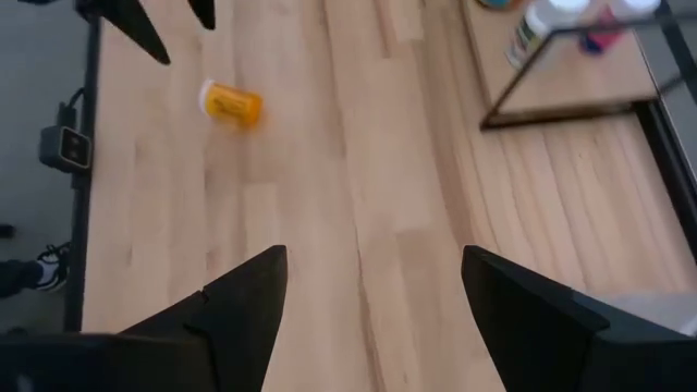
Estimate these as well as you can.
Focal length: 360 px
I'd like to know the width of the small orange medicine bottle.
4.2 centimeters
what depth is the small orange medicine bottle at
44.2 centimeters
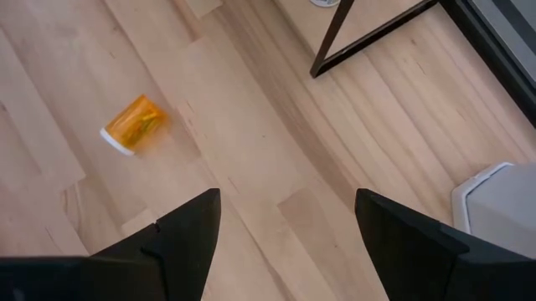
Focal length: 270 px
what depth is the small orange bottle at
32.6 centimeters
